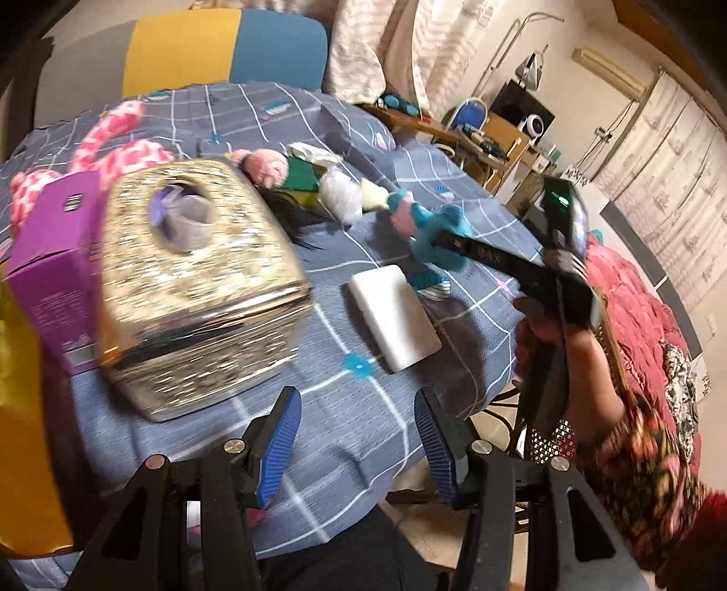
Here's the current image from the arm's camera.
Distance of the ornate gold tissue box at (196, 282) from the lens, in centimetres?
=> 11.1
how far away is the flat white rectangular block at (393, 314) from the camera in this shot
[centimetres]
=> 25.4
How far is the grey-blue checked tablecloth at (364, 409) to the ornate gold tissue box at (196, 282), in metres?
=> 0.156
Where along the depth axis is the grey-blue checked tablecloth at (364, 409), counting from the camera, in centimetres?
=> 21.2
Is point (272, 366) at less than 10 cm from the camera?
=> No
